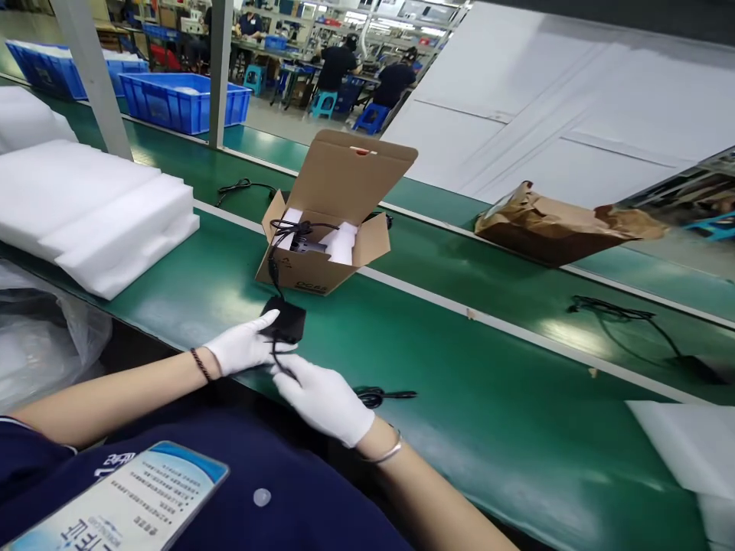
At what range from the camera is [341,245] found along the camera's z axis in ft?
1.469

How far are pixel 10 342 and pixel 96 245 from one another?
68.3 centimetres

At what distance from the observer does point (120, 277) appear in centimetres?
26.8

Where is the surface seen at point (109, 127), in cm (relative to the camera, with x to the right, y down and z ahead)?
(-55.3, -46.4, 35.3)

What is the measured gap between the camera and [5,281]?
22.6cm

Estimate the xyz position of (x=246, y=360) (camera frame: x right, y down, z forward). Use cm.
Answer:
(-15.3, 15.7, 29.6)

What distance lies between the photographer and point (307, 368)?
0.970 ft

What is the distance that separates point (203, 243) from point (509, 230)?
0.948 meters

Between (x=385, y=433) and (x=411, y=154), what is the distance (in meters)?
0.460

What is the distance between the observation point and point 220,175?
841mm

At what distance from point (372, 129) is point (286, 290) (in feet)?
15.155

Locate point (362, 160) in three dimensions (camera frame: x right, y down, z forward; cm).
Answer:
(-0.7, -23.2, 39.3)

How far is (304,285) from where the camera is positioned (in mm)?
478

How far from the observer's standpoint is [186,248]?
1.587 ft

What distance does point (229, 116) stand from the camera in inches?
35.99

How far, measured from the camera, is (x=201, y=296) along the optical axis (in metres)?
0.489
